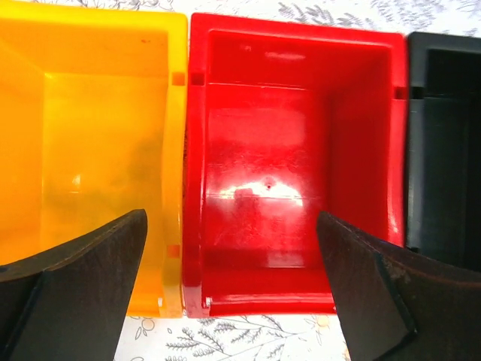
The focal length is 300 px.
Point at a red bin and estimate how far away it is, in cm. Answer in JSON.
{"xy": [296, 108], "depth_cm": 23.5}
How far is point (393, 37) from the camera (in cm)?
16.4
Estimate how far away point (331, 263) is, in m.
0.13
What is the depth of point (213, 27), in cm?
15.7
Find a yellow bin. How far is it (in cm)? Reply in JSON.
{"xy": [92, 79], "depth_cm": 22.0}
